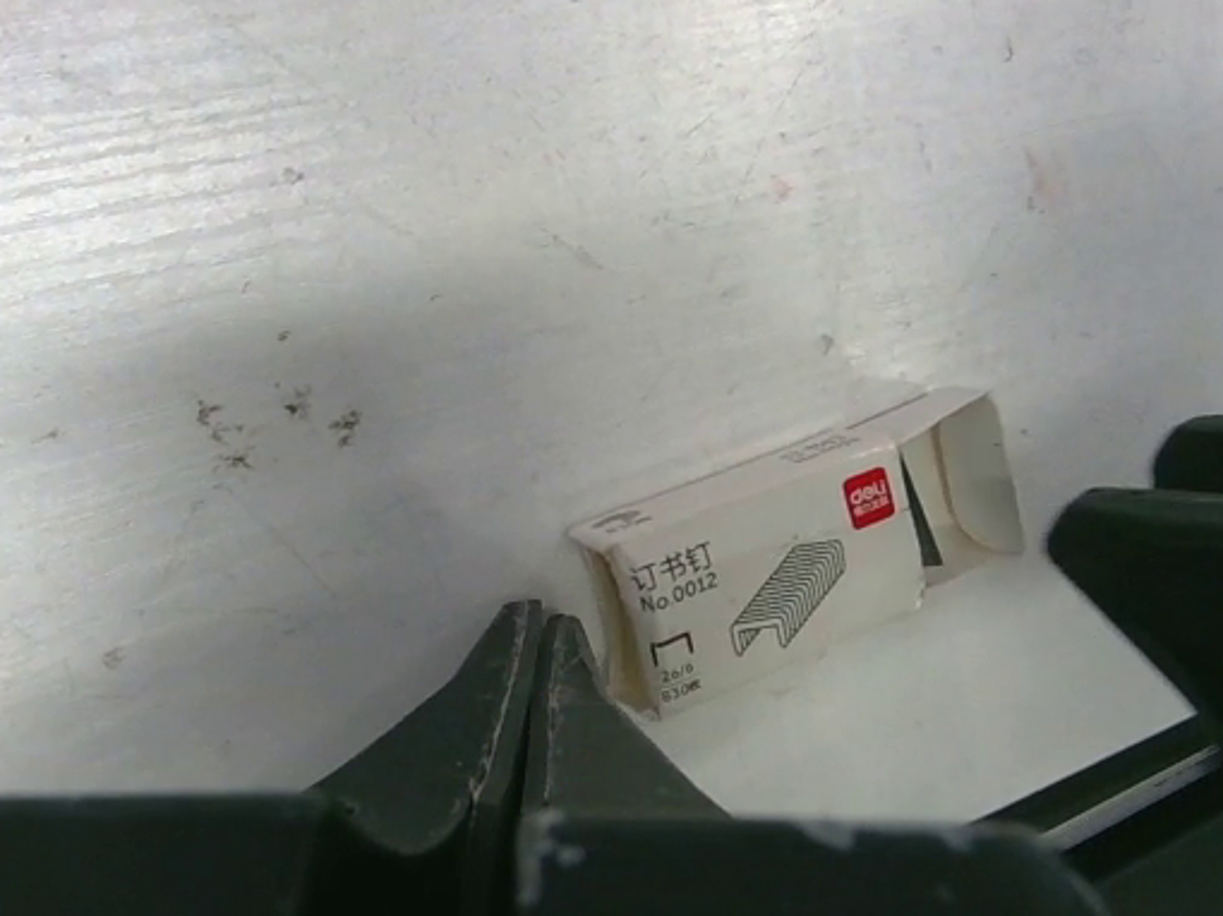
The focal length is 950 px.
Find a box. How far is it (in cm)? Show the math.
Location: (730, 574)
Endpoints: (767, 454), (836, 636)
Size in the image = sqrt((836 - 767)^2 + (636 - 454)^2) = 195 px
Actual size: about 3.1 cm
Distance = focal length * actual size / size in the image = 950 * 3.1 / 195 = 15.1 cm
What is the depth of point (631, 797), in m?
0.076
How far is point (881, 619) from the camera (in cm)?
15.5
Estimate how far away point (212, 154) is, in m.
0.123
